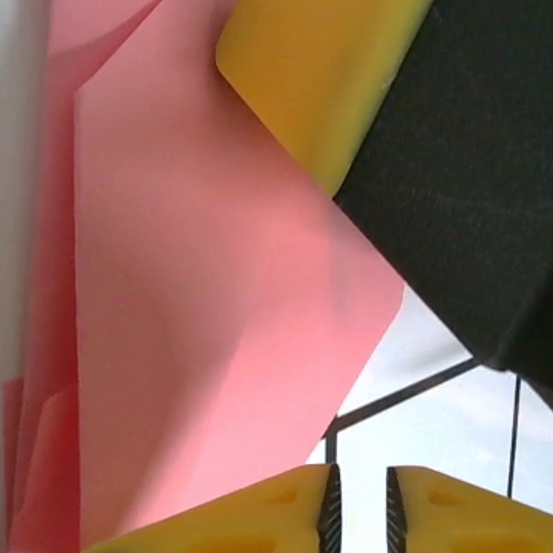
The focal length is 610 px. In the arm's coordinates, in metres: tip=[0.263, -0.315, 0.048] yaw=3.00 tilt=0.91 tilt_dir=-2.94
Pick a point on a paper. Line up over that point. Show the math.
Paper: at (238, 305)
Going straight down, the gripper lands at: (208, 422)
Error right in the picture ≈ 0.008 m
Error up in the picture ≈ 0.022 m
Picture right, in the arm's axes = (cos(yaw), sin(yaw)) = (cos(3.00), sin(3.00)) = (-0.990, 0.141)
Picture up, in the arm's axes = (-sin(yaw), cos(yaw)) = (-0.141, -0.990)
Move = error right × picture right + error up × picture up = 0.008 × (-0.990, 0.141) + 0.022 × (-0.141, -0.990) = (-0.011, -0.021) m
Target = tip + move = (0.263, -0.315) + (-0.011, -0.021) = (0.252, -0.336) m
Distance to move = √((-0.011)² + (-0.021)²) = 0.024 m
Lined up already (within 0.02 m)? 0.024 ≥ 0.02, so no
